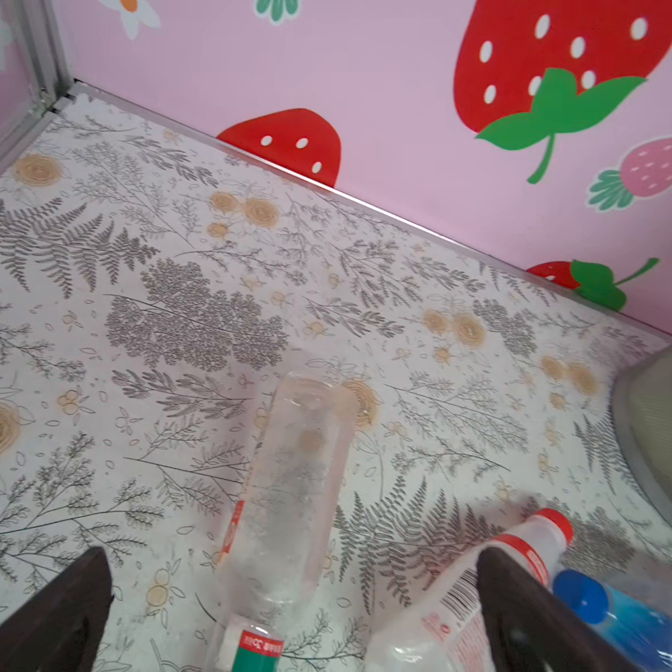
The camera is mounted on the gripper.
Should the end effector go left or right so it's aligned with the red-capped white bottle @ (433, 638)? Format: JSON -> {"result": "right"}
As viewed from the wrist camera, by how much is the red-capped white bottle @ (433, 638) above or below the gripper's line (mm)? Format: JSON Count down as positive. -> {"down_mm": 152}
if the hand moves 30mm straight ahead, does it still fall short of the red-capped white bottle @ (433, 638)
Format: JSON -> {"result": true}
